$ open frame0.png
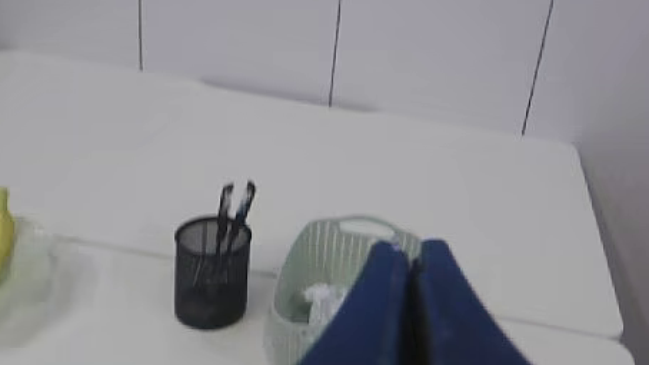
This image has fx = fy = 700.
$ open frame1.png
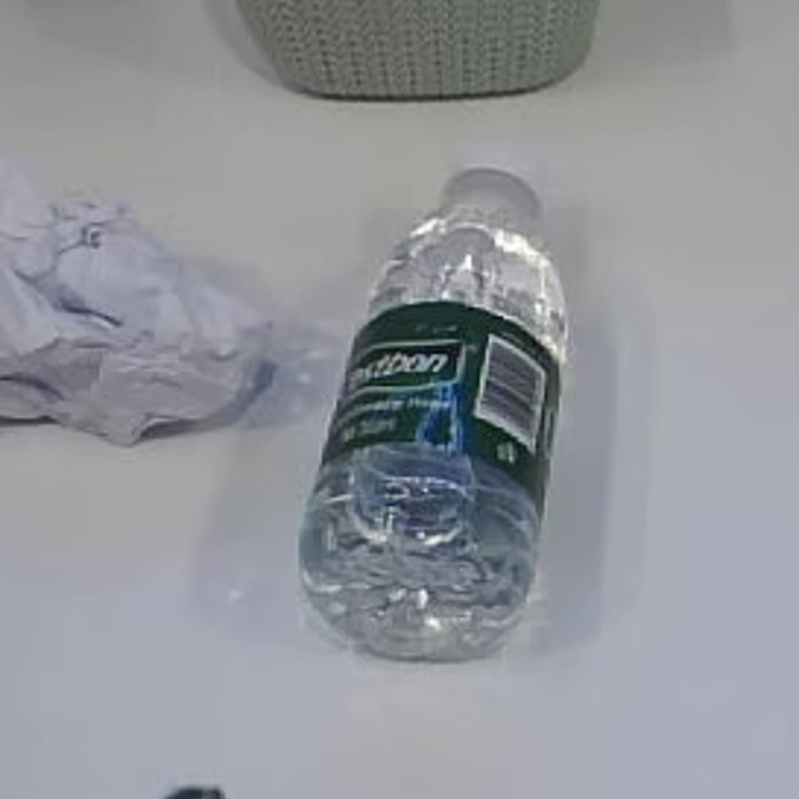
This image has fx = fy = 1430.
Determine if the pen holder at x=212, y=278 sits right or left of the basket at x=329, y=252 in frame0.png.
Left.
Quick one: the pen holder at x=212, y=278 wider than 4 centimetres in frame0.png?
Yep.
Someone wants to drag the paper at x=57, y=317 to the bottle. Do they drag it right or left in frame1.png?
Right.
